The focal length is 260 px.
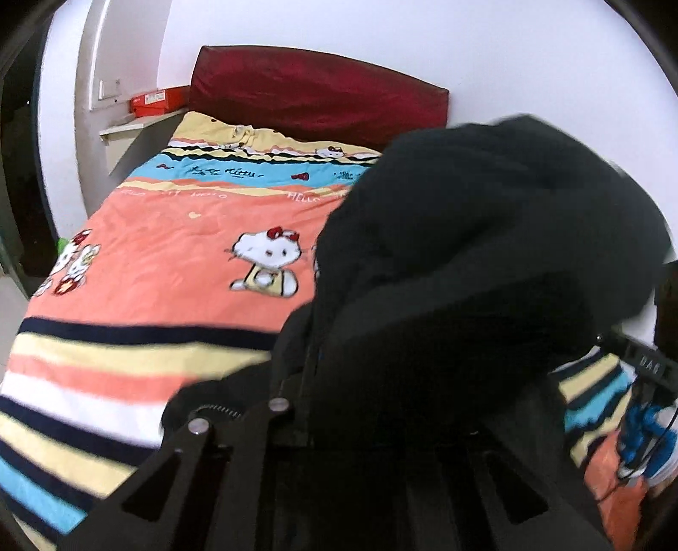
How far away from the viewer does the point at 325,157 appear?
3.491ft

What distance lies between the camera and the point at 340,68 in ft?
3.400

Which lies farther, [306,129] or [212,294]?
[306,129]

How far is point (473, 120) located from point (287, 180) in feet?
3.684

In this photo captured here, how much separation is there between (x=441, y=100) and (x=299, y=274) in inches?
58.59

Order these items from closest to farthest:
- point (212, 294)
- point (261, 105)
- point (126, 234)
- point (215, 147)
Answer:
1. point (212, 294)
2. point (126, 234)
3. point (215, 147)
4. point (261, 105)

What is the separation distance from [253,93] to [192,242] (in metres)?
1.012

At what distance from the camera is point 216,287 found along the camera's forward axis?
37.1 centimetres

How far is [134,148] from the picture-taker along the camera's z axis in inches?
30.34

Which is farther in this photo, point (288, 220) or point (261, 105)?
point (261, 105)

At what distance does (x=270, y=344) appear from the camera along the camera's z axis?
32.5 centimetres

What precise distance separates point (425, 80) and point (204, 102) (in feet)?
4.101

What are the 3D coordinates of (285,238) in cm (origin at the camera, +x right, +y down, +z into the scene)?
(-11.0, -7.7, 52.5)

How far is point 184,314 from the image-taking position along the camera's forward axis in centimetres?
31.3

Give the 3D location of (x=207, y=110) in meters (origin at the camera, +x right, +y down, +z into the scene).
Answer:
(-0.649, -0.827, 0.987)

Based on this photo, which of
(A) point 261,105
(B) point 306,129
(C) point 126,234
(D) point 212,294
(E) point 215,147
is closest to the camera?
(D) point 212,294

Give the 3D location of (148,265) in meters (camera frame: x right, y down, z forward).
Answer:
(-0.331, -0.020, 0.367)

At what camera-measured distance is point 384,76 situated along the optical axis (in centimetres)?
110.1

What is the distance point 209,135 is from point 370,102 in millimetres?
833

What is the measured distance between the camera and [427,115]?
127.0 cm

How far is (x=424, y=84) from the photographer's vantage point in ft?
3.819

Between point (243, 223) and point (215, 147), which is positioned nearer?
point (243, 223)

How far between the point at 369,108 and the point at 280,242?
110.1cm
